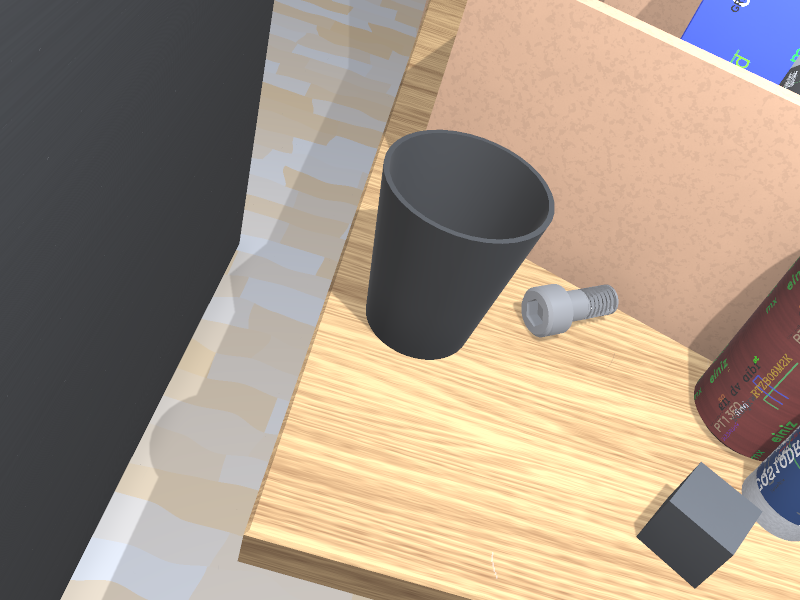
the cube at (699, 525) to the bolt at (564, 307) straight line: 14.8 cm
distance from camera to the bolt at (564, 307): 47.1 cm
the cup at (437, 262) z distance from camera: 38.7 cm
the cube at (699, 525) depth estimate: 37.3 cm
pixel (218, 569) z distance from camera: 103.2 cm
